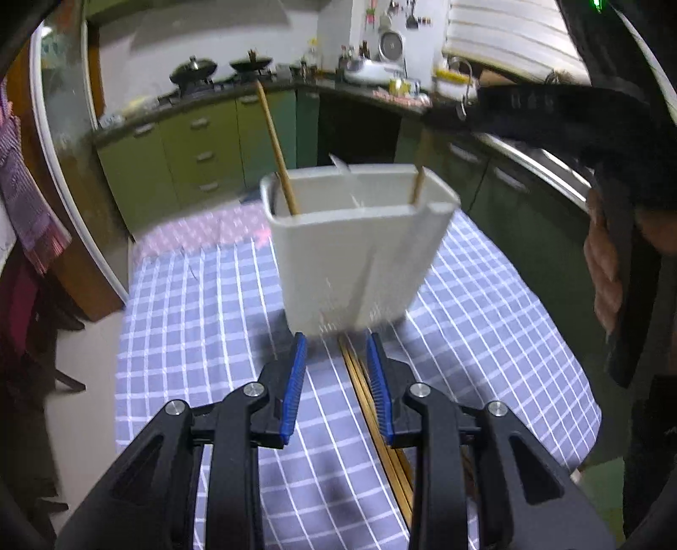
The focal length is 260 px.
greater camera distance (pixel (536,231), pixel (362,169)) = pixel (536,231)
more remote of pixel (524,212) and pixel (317,329) = pixel (524,212)
pixel (504,388) depth value = 9.3 inches
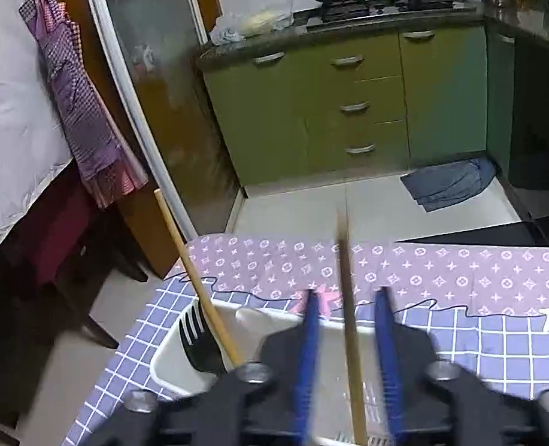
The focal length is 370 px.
pixel (287,87) depth value = 61.6 inches
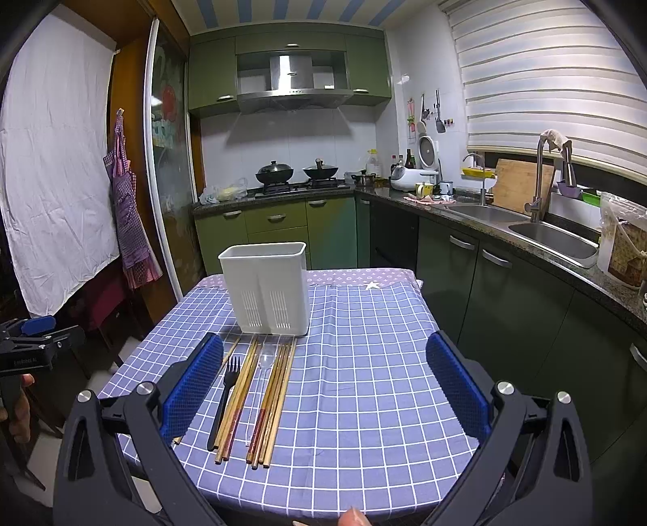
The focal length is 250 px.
pixel (416,424) depth value = 9.8 inches
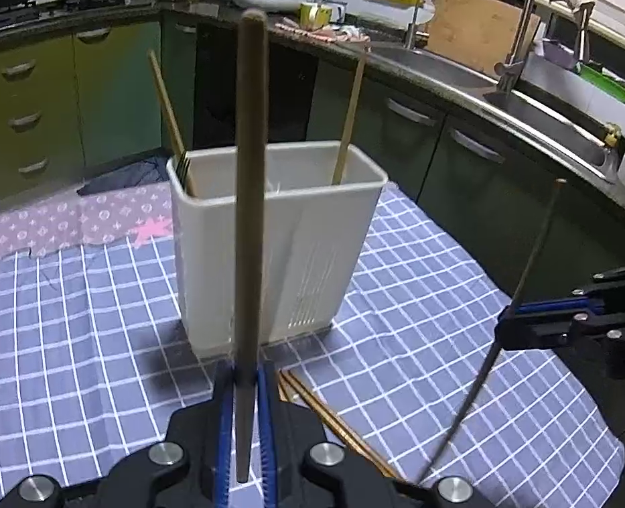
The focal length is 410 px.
pixel (431,342) depth value = 15.5 inches
